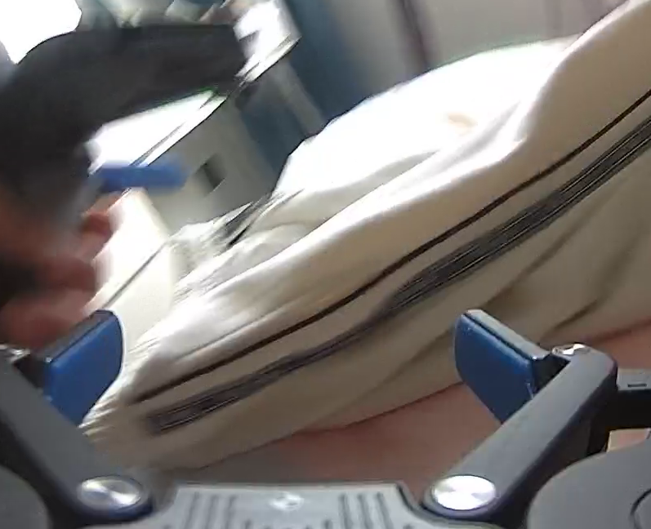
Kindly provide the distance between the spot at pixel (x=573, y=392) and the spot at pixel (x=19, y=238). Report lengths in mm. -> Around 169mm
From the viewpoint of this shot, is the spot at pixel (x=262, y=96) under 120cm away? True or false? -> False
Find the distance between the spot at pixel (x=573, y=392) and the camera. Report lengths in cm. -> Around 8.3cm
